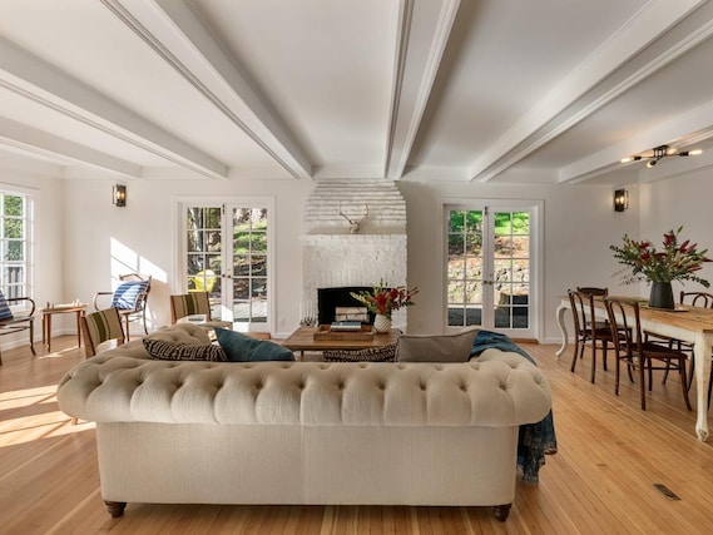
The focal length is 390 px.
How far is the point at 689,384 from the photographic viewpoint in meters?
3.62

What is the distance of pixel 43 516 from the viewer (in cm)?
196

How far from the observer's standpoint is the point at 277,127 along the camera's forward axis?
12.1 feet

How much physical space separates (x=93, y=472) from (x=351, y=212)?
4046 millimetres

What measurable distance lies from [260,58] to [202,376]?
2031 millimetres

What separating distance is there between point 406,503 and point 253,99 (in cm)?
288

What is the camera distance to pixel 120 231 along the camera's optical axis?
5.96m

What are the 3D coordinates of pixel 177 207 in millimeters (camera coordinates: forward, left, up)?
(5929, 2656, 894)

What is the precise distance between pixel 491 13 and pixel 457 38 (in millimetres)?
262

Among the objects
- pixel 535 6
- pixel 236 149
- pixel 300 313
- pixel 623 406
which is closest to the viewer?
pixel 535 6

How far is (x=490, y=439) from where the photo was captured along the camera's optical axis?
1747mm

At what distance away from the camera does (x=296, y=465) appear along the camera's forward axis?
1798 millimetres

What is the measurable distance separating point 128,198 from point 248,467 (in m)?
5.41

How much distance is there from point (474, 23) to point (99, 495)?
3239 mm

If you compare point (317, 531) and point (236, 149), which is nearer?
point (317, 531)

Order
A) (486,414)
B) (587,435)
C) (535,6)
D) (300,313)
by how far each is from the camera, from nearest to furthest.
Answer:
(486,414) → (535,6) → (587,435) → (300,313)

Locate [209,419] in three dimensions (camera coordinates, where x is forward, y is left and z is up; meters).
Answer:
(1.73, 0.63, -0.66)

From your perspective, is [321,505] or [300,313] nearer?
[321,505]

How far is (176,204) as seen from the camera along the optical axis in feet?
19.4

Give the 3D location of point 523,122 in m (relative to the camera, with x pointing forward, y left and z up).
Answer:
(3.60, -1.56, 1.36)

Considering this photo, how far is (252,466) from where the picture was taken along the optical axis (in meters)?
1.81

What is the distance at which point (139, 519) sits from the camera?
190 cm

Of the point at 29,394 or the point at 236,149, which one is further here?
the point at 236,149
